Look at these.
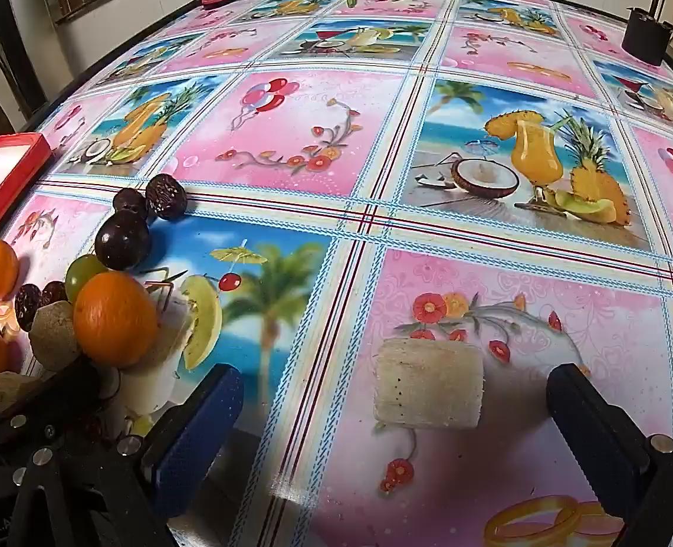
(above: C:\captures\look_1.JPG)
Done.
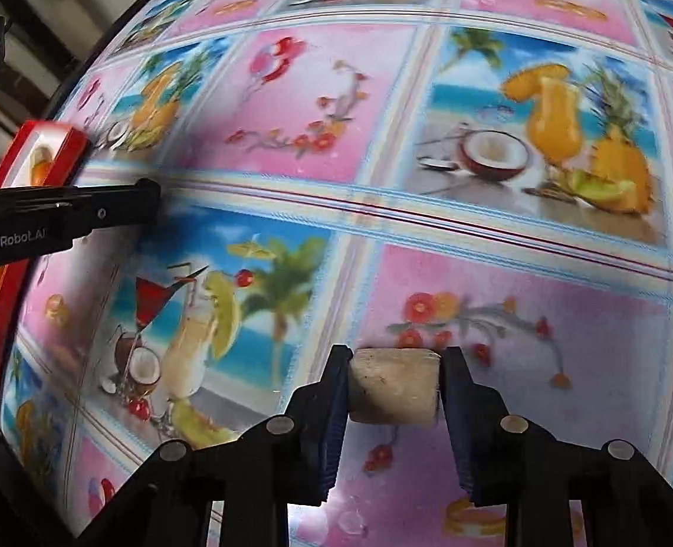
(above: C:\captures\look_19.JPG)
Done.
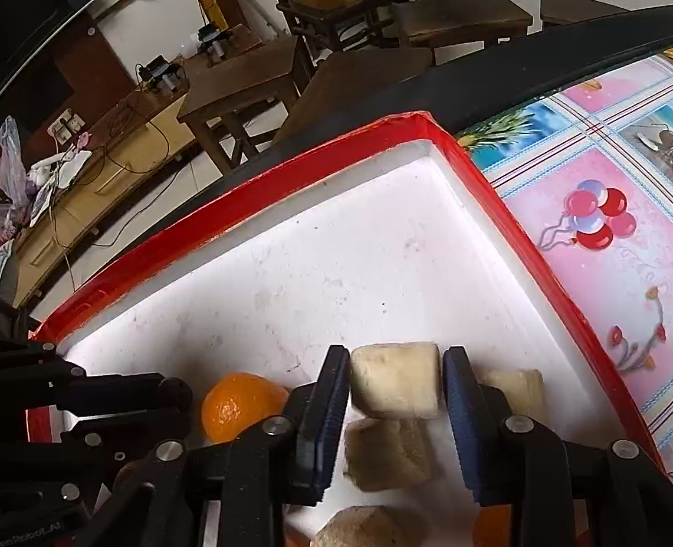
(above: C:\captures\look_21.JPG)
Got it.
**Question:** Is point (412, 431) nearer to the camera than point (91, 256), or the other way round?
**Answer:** point (412, 431)

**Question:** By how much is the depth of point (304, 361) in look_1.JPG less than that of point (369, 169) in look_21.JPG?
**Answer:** 0.061 meters

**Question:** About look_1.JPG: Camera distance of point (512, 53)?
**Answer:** ~0.244 meters

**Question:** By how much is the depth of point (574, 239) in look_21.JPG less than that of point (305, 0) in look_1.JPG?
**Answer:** 0.261 meters

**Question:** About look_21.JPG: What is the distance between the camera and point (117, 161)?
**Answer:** ~1.331 meters

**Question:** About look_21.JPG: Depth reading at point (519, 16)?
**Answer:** ~0.704 meters

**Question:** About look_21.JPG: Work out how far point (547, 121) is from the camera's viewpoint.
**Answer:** ~0.184 meters

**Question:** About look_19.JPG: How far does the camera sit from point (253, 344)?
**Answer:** ~0.152 meters

